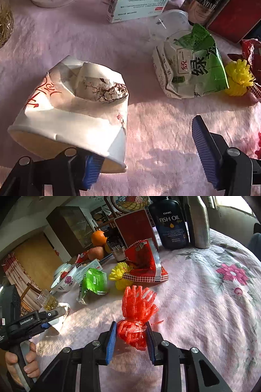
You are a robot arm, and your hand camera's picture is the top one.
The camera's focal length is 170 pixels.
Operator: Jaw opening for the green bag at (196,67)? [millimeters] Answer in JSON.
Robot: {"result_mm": 74}
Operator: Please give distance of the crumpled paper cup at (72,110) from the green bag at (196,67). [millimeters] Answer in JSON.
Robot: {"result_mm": 123}
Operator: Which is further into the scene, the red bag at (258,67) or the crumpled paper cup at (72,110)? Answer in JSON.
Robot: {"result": "red bag"}
